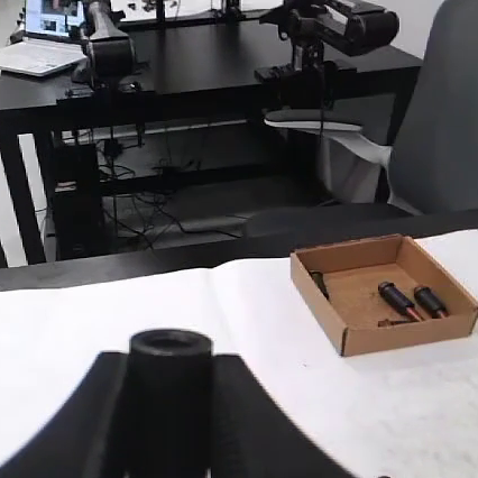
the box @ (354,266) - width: 16.5 centimeters.
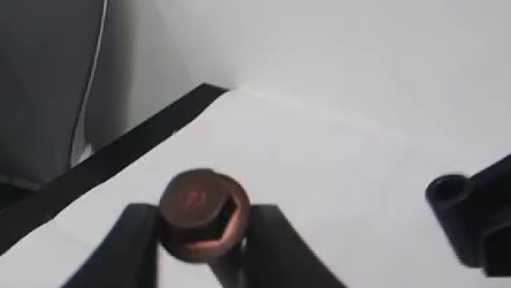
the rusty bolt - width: 1.7 centimeters.
